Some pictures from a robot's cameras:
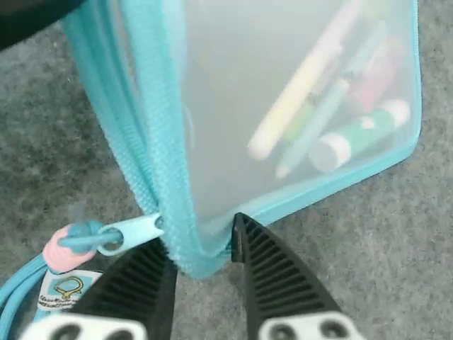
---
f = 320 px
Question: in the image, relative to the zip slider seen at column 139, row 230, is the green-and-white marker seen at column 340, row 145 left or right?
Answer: right

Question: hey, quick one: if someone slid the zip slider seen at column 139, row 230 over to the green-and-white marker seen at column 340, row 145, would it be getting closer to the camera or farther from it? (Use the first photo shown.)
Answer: farther

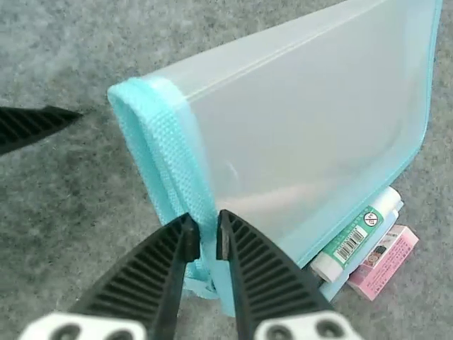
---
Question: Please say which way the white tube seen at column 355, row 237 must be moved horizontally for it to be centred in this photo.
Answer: left

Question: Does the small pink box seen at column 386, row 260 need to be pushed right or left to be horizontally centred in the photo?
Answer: left

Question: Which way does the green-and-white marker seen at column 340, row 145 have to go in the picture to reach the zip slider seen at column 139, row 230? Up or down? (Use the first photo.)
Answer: down

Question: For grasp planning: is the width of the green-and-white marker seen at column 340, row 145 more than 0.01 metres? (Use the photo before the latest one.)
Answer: yes

